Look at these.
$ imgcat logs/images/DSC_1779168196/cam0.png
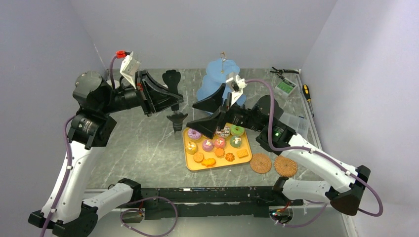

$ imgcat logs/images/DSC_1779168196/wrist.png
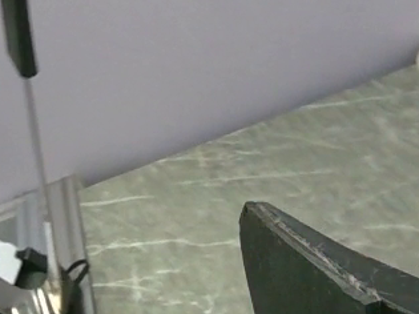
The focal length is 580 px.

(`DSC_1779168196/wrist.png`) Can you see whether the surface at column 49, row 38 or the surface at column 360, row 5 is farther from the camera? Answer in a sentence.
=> The more distant is the surface at column 360, row 5.
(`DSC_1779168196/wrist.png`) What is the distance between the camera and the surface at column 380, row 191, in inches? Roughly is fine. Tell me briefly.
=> 27 inches from the camera.
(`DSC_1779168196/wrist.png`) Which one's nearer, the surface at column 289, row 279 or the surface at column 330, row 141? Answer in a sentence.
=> Pretty sure it's the surface at column 289, row 279.
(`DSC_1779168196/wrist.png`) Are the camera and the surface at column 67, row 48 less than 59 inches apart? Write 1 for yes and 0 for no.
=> 1
